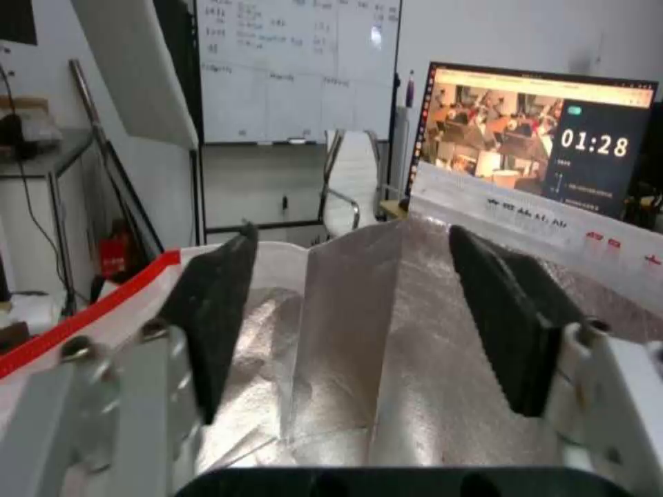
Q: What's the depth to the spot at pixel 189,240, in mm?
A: 2747
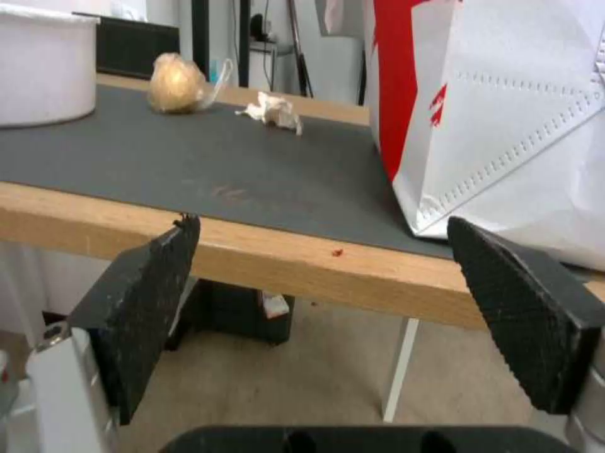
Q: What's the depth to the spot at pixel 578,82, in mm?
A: 210
